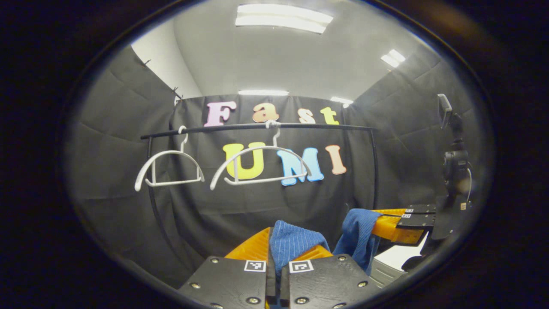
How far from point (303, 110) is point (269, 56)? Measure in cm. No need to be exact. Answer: Estimated: 131 cm.
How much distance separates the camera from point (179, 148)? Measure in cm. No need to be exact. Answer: 88 cm.
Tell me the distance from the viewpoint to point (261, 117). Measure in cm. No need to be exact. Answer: 117 cm or so.
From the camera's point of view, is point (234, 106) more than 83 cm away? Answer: yes
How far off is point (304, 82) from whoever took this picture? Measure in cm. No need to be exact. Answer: The depth is 233 cm.
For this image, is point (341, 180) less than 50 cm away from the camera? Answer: no
